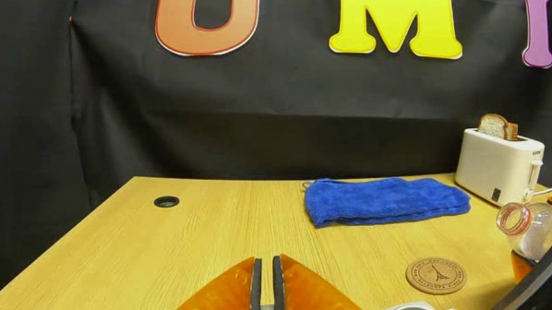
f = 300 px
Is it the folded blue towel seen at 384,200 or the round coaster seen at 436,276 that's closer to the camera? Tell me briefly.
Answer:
The round coaster, by the look of it.
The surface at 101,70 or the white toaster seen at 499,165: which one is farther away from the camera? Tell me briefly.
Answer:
the surface at 101,70
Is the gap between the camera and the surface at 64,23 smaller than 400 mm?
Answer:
no
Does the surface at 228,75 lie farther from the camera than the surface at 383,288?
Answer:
yes
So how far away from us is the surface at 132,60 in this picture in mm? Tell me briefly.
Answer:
Approximately 645 mm.
